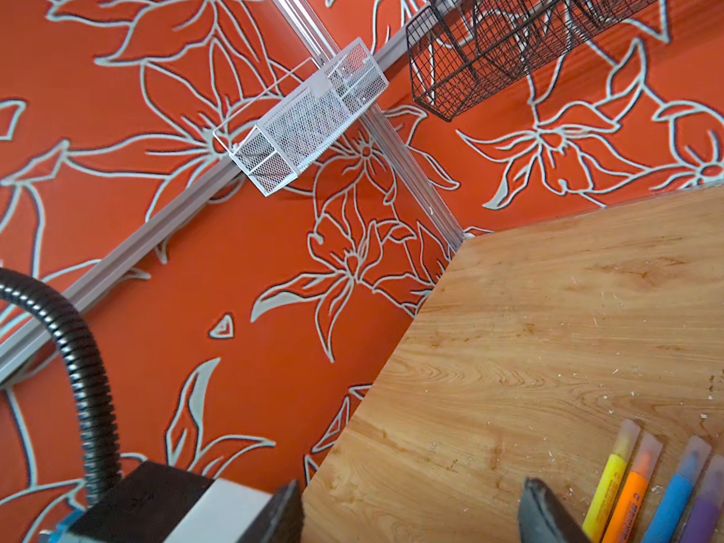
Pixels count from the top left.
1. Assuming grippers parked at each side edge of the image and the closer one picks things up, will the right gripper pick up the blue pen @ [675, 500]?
Yes
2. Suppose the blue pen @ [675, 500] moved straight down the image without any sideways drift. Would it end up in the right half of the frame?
Yes
